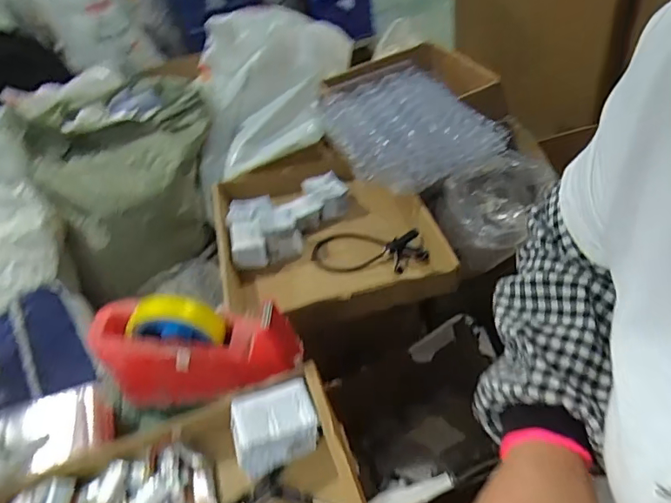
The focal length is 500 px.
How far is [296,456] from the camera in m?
0.505

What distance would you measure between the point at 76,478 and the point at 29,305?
2.348 ft

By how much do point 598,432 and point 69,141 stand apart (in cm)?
131.4

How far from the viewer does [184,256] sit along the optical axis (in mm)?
1385

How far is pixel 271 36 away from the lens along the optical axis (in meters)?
1.358

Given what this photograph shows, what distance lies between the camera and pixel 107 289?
50.72 inches

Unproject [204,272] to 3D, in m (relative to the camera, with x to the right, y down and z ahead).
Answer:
(-0.327, 0.054, 1.298)

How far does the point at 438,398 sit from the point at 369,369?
0.518 ft

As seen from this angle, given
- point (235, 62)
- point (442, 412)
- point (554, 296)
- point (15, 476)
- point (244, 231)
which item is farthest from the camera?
point (235, 62)

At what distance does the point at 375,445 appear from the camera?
3.547 ft

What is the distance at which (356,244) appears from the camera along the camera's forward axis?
909 mm

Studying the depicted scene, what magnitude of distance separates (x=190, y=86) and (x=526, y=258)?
127.1 centimetres

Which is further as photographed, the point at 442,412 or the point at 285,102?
the point at 285,102

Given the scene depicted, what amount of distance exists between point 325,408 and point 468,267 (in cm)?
55.7

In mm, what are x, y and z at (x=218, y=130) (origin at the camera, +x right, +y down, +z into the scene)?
(-309, -324, 1371)

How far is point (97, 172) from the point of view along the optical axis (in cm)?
122.5

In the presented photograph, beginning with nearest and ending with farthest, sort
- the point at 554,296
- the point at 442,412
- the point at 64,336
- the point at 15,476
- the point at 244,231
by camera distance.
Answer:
the point at 554,296 < the point at 15,476 < the point at 244,231 < the point at 442,412 < the point at 64,336

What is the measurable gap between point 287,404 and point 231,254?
1.376ft

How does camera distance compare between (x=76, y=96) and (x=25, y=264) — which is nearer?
(x=25, y=264)

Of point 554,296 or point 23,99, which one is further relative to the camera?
point 23,99

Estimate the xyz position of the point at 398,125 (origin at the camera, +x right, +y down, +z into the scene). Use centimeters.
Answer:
(12.1, -24.1, 95.7)

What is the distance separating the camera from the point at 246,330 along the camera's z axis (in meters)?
0.542

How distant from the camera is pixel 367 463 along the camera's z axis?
43.33 inches
